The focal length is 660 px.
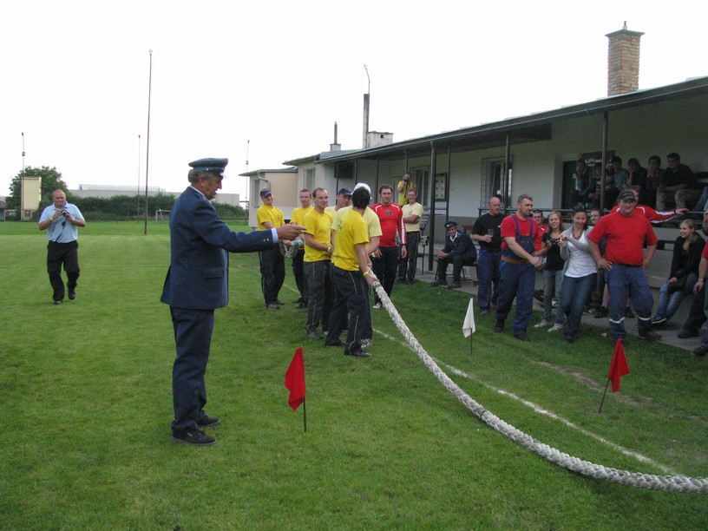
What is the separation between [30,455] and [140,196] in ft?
242

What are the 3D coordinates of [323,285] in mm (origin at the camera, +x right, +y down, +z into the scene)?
(-419, 266, 8953)

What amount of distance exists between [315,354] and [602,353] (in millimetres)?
3605

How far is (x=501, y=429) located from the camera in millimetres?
5188

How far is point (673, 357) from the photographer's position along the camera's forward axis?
8.02m

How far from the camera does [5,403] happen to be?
5.93 metres

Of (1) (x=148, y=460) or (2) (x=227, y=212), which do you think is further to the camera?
(2) (x=227, y=212)

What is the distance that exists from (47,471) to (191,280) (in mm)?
1610

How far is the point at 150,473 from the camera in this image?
14.6 feet

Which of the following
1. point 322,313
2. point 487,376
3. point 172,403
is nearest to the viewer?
point 172,403

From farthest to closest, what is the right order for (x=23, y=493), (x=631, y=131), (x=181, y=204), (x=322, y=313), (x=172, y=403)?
(x=631, y=131)
(x=322, y=313)
(x=172, y=403)
(x=181, y=204)
(x=23, y=493)

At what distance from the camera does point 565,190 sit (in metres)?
16.3

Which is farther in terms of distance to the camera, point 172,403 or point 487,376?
point 487,376

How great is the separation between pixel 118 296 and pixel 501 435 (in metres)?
9.60

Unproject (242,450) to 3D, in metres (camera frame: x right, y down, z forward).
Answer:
(-0.82, 1.37, 4.86)

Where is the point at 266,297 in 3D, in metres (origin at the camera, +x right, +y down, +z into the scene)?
(-1.53, 0.56, 11.57)

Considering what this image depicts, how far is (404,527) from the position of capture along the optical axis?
376 centimetres

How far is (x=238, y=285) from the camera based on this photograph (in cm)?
1488

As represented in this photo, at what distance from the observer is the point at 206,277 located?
4906 millimetres

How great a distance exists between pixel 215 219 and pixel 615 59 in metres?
15.4

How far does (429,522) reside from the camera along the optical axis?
3.81 meters

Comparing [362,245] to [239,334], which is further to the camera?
[239,334]

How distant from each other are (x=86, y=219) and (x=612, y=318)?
6337 cm
